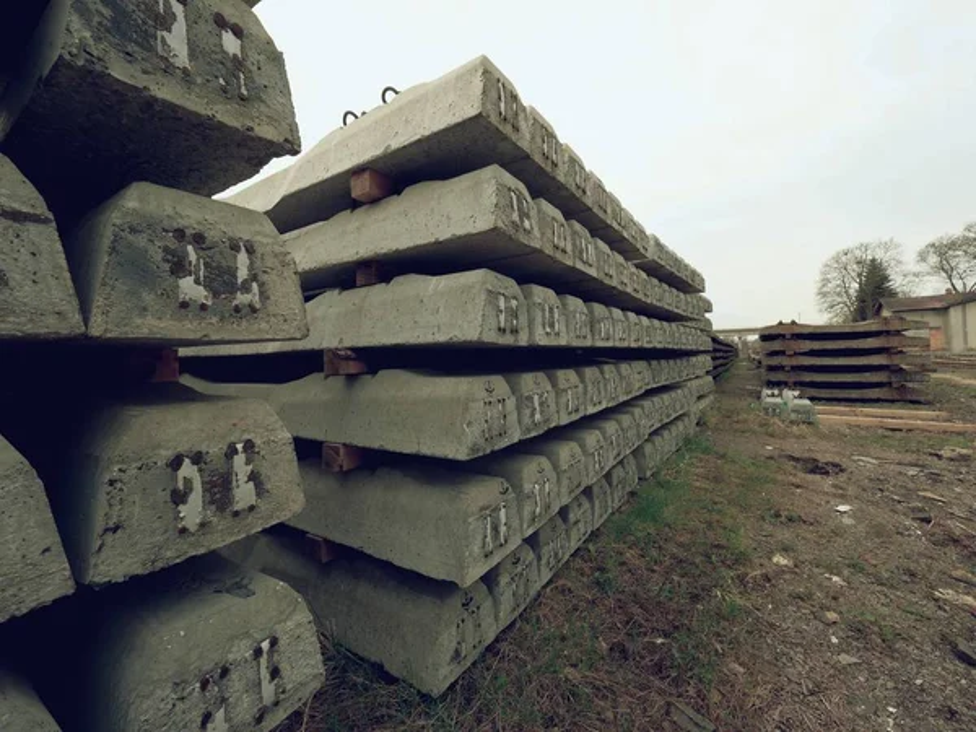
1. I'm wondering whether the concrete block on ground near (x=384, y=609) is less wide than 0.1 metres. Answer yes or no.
No
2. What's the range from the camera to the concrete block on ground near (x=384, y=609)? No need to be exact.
134 centimetres
